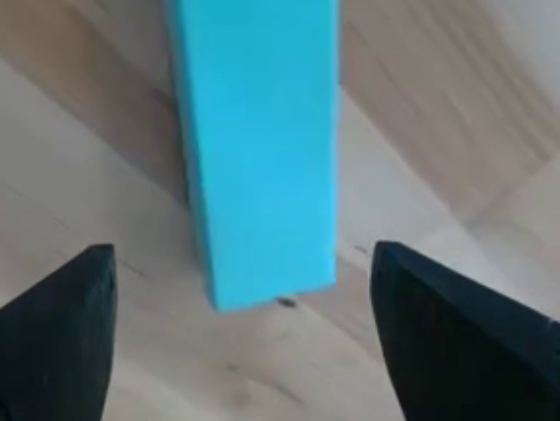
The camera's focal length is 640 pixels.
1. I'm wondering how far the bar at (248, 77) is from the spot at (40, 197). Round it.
My estimate is 0.05 m.
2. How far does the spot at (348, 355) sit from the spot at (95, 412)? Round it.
My estimate is 0.12 m.
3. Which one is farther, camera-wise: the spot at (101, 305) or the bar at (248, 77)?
It would be the bar at (248, 77).
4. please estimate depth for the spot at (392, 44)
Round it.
Approximately 0.14 m.
